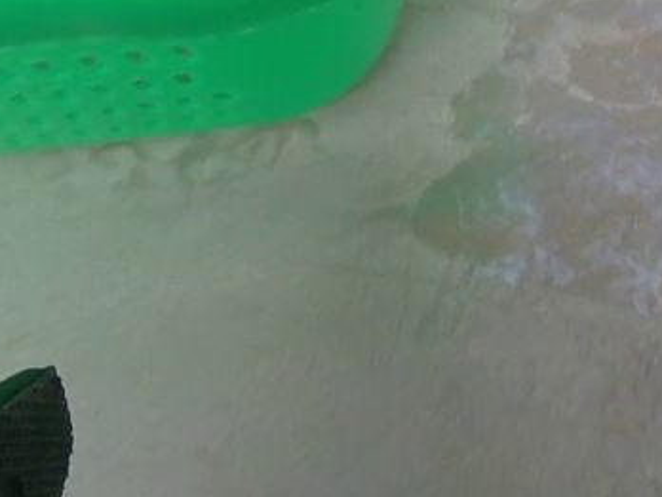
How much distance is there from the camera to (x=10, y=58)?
142mm

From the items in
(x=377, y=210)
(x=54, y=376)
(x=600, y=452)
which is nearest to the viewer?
(x=54, y=376)

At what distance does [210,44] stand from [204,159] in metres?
0.04

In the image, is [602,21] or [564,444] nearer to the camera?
[564,444]

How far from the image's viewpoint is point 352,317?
0.524 ft

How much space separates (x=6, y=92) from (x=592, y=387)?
13.0 centimetres

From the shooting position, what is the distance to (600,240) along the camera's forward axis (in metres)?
0.16

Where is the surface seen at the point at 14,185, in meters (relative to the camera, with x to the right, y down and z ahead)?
(-0.072, -0.015, 0.181)

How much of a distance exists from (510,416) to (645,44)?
9.3 cm

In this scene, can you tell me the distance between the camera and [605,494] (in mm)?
142

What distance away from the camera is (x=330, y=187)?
16.9 cm

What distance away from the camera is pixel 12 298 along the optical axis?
0.17 metres

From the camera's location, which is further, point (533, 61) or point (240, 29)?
point (533, 61)

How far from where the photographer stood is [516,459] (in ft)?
0.48

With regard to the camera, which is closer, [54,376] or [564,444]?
[54,376]

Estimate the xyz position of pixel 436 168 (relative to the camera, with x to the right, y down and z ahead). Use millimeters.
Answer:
(24, -18, 167)

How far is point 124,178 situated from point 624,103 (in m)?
0.12

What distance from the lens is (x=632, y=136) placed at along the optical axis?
6.39 inches

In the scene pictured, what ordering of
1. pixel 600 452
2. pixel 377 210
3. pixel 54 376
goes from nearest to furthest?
pixel 54 376, pixel 600 452, pixel 377 210

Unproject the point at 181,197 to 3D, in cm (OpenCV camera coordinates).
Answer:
(-3.3, -1.2, 17.4)

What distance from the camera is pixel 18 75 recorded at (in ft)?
0.49

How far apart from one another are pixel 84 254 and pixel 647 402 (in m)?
0.12

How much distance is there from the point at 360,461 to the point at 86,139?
0.310ft
